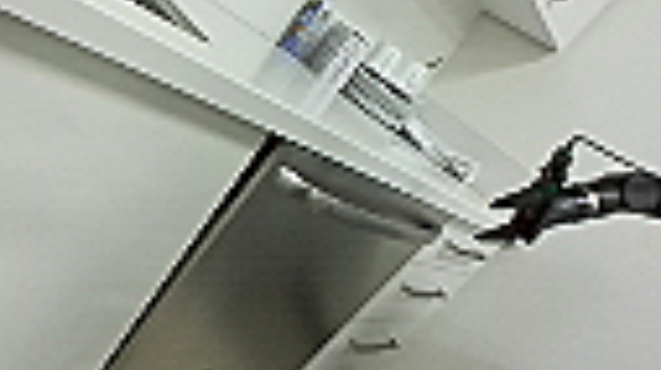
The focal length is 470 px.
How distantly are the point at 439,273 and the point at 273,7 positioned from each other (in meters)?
0.87

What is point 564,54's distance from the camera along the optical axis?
62.78 inches

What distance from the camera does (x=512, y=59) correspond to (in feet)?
5.57

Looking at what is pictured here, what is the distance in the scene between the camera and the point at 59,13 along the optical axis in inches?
15.06

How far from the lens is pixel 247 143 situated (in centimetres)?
64.2

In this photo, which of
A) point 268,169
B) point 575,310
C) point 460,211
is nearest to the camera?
point 268,169

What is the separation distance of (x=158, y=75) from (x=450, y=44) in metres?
1.51

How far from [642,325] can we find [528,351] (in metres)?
0.30

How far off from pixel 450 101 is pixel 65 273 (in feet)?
4.93

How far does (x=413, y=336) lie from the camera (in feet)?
5.46

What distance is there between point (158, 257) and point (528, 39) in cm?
147.6

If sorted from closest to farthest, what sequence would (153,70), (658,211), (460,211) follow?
(153,70)
(658,211)
(460,211)

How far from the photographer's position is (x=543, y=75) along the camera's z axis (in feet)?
5.33

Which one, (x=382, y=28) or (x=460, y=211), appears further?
(x=382, y=28)

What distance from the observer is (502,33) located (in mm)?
1736

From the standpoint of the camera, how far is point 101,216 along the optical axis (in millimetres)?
585

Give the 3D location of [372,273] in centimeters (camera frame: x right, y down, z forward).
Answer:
(9.6, 20.9, 112.8)

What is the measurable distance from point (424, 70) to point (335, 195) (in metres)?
0.78

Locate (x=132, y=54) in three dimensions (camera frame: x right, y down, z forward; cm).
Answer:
(-19.1, -12.6, 44.2)

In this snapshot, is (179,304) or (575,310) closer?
(179,304)

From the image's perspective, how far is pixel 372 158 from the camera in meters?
0.79

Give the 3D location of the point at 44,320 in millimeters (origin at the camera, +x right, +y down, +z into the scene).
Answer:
(-414, 196, 645)
